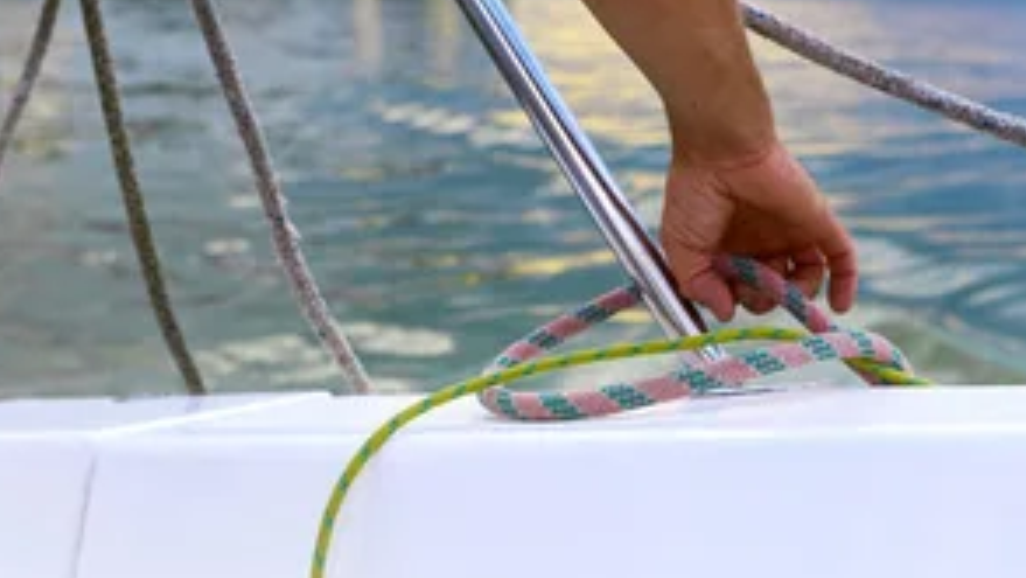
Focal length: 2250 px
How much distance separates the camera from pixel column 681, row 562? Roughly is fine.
88 cm
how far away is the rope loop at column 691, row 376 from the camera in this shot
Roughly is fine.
101 cm
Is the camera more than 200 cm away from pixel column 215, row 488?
No
